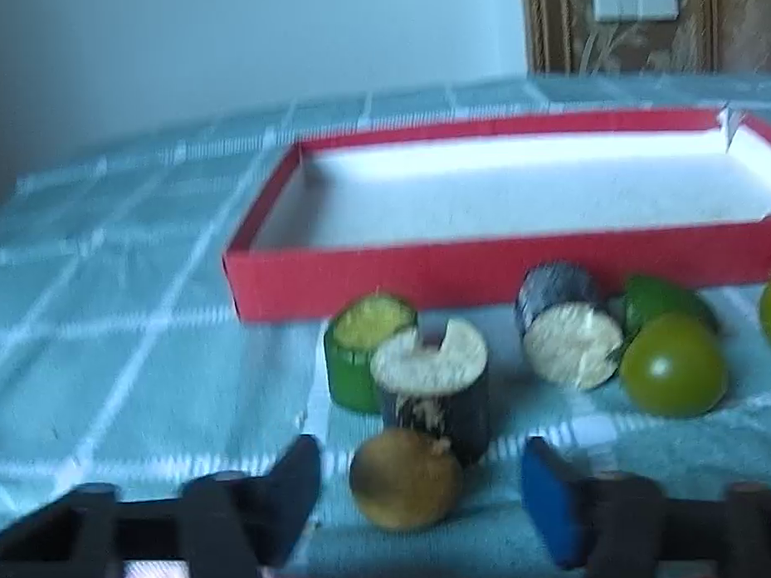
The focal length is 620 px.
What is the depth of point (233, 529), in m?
0.083
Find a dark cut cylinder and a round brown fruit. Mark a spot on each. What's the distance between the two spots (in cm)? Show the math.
Dark cut cylinder: pixel (436, 391), depth ≈ 16.7 cm
Round brown fruit: pixel (405, 478), depth ≈ 15.4 cm
Gap across the image ≈ 2.2 cm
Depth gap = 16.7 − 15.4 = 1.3 cm
Straight-line distance = √(gap across the image² + depth gap²) = √(2.2² + 1.3²) = 2.6 cm
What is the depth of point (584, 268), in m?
0.220
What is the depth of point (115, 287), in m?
0.314
